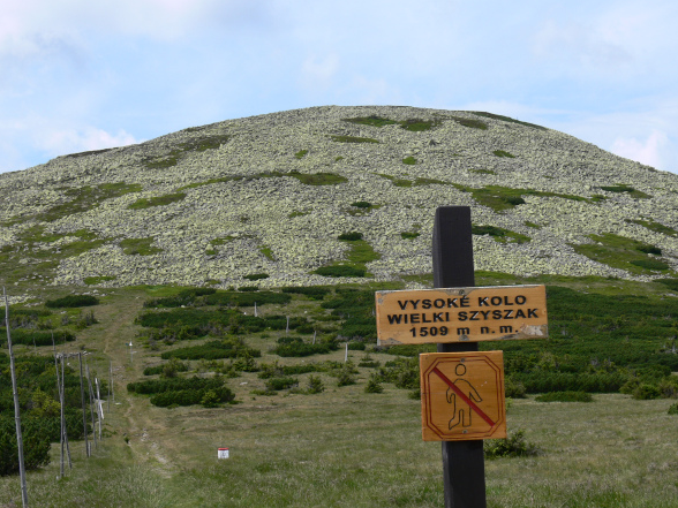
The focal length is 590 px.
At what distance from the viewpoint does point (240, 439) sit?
70.7 ft

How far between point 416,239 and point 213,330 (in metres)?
35.1

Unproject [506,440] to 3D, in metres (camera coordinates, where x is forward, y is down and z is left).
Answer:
(15.46, 4.86, -4.37)

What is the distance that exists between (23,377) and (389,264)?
41730 mm

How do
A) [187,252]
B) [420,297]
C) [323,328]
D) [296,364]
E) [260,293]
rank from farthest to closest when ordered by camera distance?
[187,252]
[260,293]
[323,328]
[296,364]
[420,297]

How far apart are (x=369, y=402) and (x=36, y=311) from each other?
3967cm

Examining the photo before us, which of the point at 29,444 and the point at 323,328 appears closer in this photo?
the point at 29,444

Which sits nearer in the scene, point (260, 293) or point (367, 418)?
point (367, 418)

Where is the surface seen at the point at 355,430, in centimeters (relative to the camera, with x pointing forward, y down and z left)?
(2203, 653, -62)

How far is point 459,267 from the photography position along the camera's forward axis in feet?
20.7

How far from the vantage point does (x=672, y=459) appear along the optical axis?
12.2 metres

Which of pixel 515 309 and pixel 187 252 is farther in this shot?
pixel 187 252

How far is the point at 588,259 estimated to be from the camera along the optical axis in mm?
71220

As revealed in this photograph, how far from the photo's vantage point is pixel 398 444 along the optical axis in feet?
59.9

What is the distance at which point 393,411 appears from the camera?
26.0 metres

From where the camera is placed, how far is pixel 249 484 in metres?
12.7

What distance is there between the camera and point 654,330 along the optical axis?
144ft

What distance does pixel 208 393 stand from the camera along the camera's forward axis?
1189 inches

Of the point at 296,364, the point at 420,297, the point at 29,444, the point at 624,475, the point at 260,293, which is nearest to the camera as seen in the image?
the point at 420,297

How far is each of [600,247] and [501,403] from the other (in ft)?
251

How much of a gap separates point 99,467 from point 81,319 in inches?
1459

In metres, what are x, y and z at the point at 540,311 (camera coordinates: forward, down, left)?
(6.08, 0.59, -2.07)

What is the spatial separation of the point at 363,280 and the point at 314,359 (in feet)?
80.0
